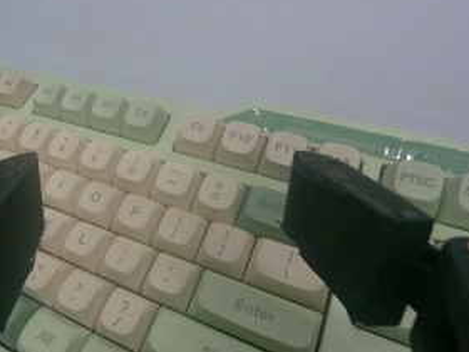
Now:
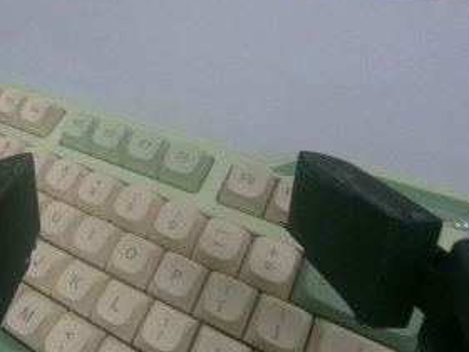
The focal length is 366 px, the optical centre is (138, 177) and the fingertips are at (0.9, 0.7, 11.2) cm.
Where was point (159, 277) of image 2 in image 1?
[121, 214]
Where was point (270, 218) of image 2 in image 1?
[219, 161]
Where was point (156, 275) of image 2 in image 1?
[118, 213]
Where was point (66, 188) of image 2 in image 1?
[38, 148]
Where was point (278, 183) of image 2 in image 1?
[225, 129]
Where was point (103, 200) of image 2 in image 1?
[70, 154]
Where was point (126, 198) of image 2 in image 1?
[91, 151]
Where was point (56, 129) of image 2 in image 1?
[29, 101]
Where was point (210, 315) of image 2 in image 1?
[165, 242]
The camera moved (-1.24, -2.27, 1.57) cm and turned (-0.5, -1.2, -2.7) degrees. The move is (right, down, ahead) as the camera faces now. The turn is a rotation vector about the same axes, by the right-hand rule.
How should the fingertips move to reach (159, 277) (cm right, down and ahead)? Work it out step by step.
Match in image 1: (121, 214)
Lens distortion: small
Corrected for the turn = (121, 214) rotated by (0.5, 1.2, 2.7) degrees = (127, 210)
Shift in y = 210 − 277 = -67 px
Pixels from centre = 210 − 177 = 33 px
Depth = (focal length × move down − pixels from centre × move ahead) ÷ shift = (366 × (-2.27) − 33 × 1.57) ÷ (-67) = (-830.82 − 51.81) ÷ (-67) = -882.63 ÷ (-67) = 13.2 cm
Right of the camera = (x − centre x) × depth ÷ focal length = (159 − 138) × 13.2 ÷ 366 = 0.8 cm
Down from the camera = (y − centre y) × depth ÷ focal length = (277 − 177) × 13.2 ÷ 366 = 3.6 cm
Offset = (right, down, depth) − fingertips = (0.8, 3.6, 13.2) − (0.9, 0.7, 11.2) = (-0.1, 2.9, 2.0) cm
Between the fingers? no
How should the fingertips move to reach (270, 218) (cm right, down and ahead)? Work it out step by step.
Match in image 1: (219, 161)
Lens distortion: small
Corrected for the turn = (219, 161) rotated by (0.5, 1.2, 2.7) degrees = (228, 162)
Shift in y = 162 − 218 = -56 px
Pixels from centre = 162 − 177 = -15 px
Depth = (focal length × move down − pixels from centre × move ahead) ÷ shift = (366 × (-2.27) − (-15) × 1.57) ÷ (-56) = (-830.82 − (-23.55)) ÷ (-56) = -807.27 ÷ (-56) = 14.4 cm
Right of the camera = (x − centre x) × depth ÷ focal length = (270 − 138) × 14.4 ÷ 366 = 5.2 cm
Down from the camera = (y − centre y) × depth ÷ focal length = (218 − 177) × 14.4 ÷ 366 = 1.6 cm
Offset = (right, down, depth) − fingertips = (5.2, 1.6, 14.4) − (0.9, 0.7, 11.2) = (4.3, 0.9, 3.2) cm
Between the fingers? no
